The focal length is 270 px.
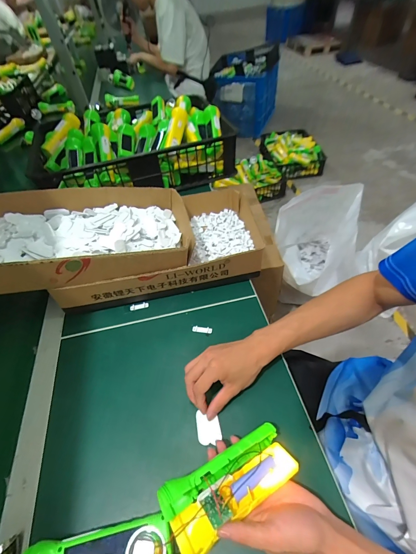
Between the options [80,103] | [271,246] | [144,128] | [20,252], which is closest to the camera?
[20,252]

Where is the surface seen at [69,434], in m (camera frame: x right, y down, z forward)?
(-0.220, 0.250, 0.427)

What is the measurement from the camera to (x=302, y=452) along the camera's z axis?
1.244ft

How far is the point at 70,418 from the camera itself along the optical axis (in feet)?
1.449

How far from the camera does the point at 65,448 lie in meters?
0.414

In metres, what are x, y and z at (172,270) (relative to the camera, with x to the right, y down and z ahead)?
(-0.066, -0.012, 0.504)

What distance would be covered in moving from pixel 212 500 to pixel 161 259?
1.152 feet

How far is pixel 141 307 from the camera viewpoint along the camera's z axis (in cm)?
56.1

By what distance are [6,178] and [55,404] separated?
4.234 feet

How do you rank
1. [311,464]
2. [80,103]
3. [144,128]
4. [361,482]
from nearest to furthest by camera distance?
[311,464] → [361,482] → [144,128] → [80,103]

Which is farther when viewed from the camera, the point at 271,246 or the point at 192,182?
the point at 271,246

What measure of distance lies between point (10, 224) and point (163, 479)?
22.03 inches

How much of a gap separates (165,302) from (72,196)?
0.313 m

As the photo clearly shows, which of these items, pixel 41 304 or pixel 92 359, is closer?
pixel 92 359

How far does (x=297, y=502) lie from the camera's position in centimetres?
31.9

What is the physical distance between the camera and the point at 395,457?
0.338 meters

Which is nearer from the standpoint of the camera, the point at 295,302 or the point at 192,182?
the point at 192,182

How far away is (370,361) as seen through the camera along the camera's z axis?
51.1 cm

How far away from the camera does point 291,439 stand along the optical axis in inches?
15.38

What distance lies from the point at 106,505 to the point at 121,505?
0.021m

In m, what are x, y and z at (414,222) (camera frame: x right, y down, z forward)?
(0.758, -0.201, 0.988)

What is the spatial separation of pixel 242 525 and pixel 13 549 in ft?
0.915

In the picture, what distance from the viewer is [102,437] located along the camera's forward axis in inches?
16.75
